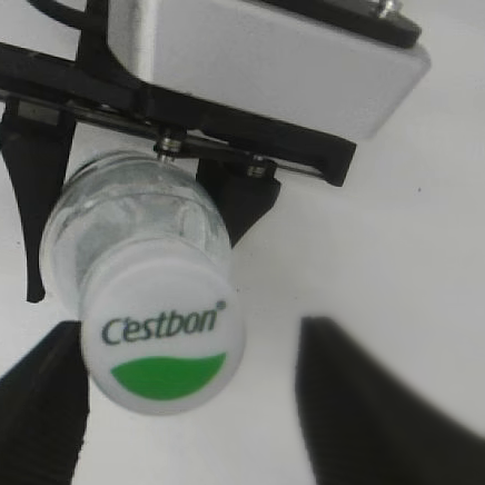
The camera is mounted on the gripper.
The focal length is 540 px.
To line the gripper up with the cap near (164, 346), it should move 6 mm to the left and 15 mm up.
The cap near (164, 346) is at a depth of 99 mm.
